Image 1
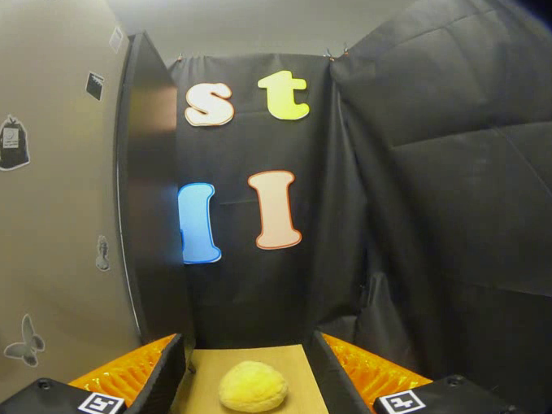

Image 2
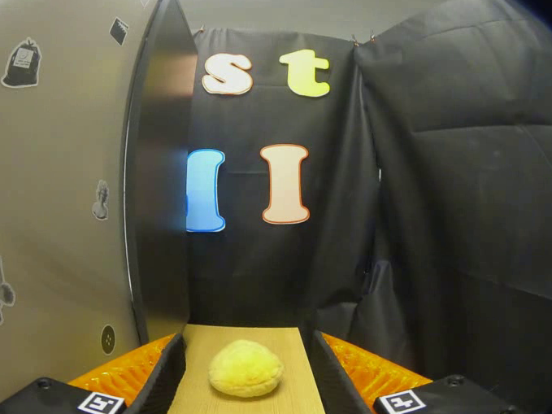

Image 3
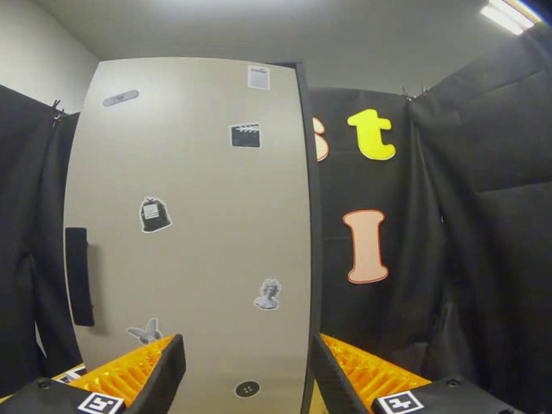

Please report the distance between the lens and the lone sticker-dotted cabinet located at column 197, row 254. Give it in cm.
34.2 cm.
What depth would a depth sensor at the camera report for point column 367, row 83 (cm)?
117.1 cm.
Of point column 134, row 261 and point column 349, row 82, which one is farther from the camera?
Point column 349, row 82.
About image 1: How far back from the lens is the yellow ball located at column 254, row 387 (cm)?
42.5 cm.
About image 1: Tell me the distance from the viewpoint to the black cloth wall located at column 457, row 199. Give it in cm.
52.3 cm.
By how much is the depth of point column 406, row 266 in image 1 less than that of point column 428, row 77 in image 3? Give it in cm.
34.3 cm.
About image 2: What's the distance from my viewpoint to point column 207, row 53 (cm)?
88.3 cm.
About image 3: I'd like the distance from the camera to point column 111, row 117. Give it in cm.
32.8 cm.
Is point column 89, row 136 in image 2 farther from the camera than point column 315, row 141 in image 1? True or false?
False.
